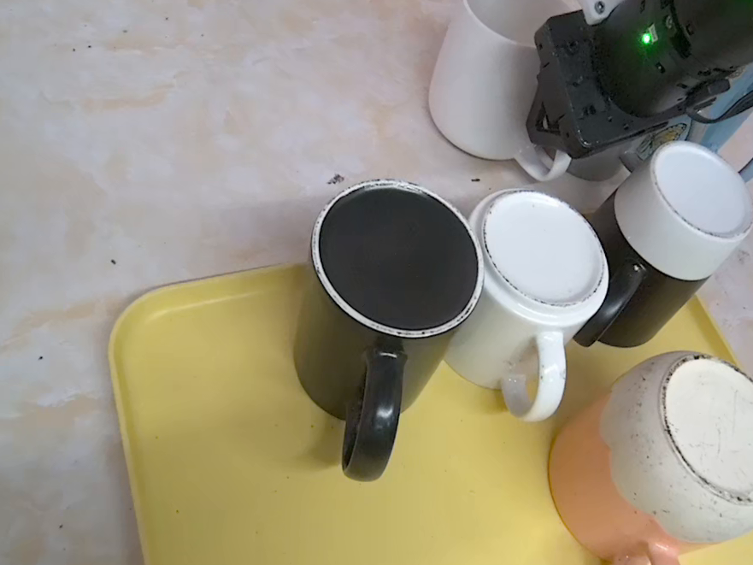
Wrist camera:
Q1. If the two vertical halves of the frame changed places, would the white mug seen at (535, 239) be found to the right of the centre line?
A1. No

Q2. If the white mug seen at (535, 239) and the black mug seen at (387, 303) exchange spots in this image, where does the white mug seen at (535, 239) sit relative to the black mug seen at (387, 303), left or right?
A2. Left

